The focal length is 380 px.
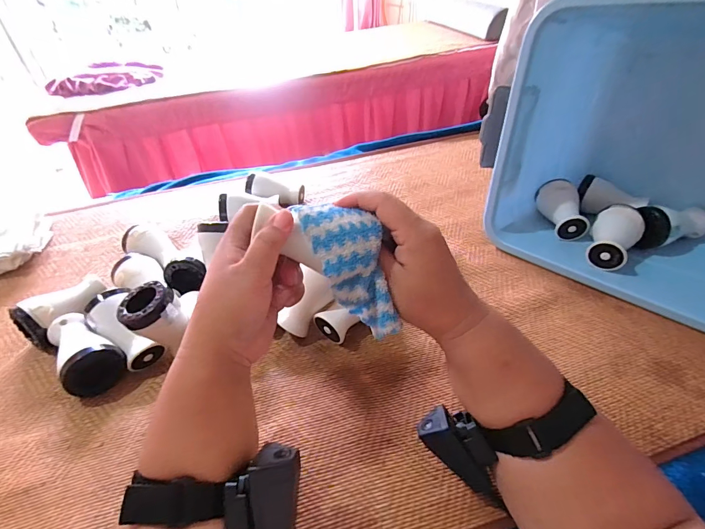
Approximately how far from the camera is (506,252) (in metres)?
0.56

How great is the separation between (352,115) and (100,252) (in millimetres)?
944

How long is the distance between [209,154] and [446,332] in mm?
1164

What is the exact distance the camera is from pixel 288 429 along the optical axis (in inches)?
14.25

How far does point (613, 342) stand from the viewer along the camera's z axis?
0.42 metres

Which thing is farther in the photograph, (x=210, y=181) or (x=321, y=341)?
(x=210, y=181)

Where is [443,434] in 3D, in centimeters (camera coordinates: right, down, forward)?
(7.4, 13.8, 30.7)

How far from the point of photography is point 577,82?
0.54 meters

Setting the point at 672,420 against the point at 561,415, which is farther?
the point at 672,420

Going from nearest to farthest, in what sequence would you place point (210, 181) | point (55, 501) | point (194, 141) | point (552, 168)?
point (55, 501), point (552, 168), point (210, 181), point (194, 141)

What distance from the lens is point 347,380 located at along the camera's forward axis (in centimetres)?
40.1

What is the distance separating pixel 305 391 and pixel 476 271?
282 mm

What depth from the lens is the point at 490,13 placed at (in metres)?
1.47

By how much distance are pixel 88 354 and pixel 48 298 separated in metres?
0.10

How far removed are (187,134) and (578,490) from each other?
49.64 inches

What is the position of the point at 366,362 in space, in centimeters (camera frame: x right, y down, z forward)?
(1.5, 11.0, 42.2)

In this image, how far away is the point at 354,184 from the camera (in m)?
0.71

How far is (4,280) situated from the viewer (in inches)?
21.93

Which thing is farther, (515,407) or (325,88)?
(325,88)

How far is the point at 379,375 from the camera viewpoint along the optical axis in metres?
0.41

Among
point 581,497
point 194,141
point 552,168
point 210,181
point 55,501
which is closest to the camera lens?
point 581,497

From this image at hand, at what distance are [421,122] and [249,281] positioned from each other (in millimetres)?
1272

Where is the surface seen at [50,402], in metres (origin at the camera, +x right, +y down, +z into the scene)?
(-0.322, 0.148, 0.404)
